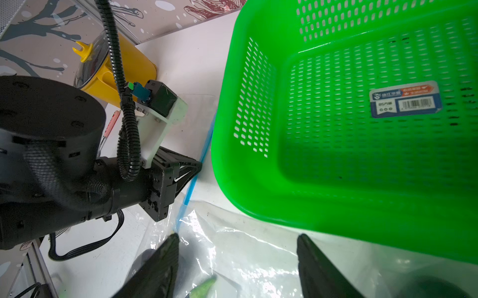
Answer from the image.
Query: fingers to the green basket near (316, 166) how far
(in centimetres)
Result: 14.7 centimetres
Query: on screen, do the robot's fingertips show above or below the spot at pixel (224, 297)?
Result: above
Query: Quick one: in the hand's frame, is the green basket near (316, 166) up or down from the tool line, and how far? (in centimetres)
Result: 2.2 centimetres down
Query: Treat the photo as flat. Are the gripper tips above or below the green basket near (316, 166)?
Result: below
